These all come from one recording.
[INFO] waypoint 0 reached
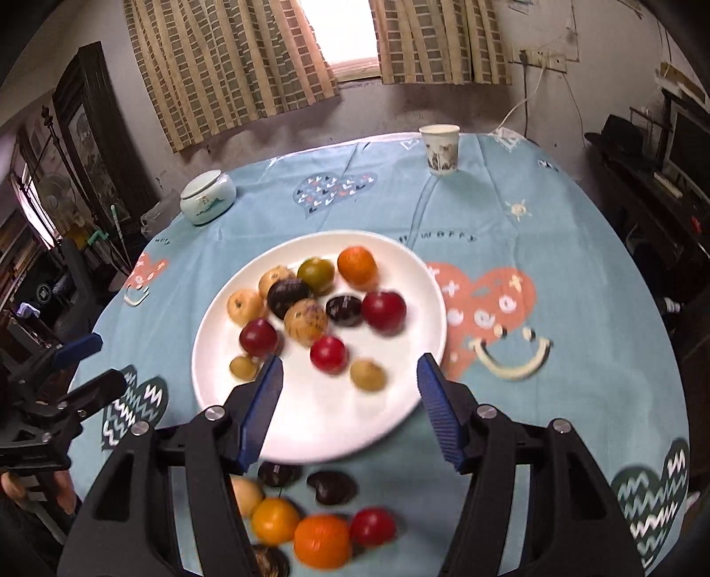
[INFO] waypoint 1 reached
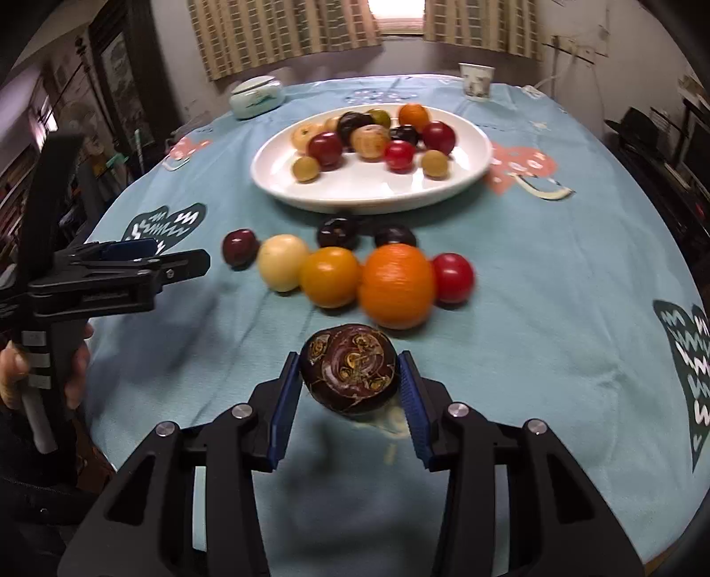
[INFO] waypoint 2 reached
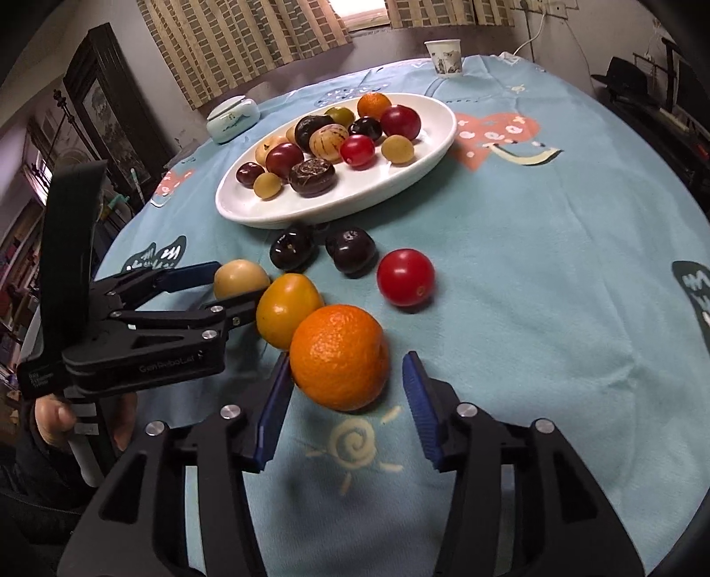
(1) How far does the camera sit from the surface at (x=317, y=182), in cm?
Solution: approximately 21.7 cm
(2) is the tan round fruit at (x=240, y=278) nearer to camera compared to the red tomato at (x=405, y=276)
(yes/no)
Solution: no
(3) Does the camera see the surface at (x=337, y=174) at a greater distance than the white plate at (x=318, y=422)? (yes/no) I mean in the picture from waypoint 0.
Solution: yes
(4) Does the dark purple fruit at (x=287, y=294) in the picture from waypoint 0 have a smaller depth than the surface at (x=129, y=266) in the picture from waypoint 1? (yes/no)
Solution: no
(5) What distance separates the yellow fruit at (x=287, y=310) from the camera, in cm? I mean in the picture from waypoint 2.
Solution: approximately 13.4 cm
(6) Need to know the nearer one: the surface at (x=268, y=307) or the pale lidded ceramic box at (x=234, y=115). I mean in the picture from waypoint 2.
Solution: the surface at (x=268, y=307)
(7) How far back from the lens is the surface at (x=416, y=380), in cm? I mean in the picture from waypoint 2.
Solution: approximately 9.6 cm
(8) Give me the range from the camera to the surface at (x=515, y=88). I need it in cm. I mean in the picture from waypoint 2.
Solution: approximately 27.3 cm
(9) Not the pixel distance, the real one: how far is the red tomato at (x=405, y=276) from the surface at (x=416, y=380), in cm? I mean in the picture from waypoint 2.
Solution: approximately 5.2 cm
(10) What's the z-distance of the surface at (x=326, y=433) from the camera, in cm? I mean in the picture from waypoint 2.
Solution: approximately 11.8 cm
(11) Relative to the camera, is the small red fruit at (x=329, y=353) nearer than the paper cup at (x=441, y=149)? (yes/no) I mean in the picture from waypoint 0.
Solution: yes
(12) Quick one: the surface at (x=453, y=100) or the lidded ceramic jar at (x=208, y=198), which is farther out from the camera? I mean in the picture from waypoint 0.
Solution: the surface at (x=453, y=100)
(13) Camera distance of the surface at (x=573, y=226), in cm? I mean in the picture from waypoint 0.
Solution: approximately 26.1 cm
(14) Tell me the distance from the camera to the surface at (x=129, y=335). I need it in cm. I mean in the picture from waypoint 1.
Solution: approximately 18.0 cm
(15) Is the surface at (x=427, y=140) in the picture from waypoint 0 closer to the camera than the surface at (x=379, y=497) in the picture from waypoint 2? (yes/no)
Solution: no
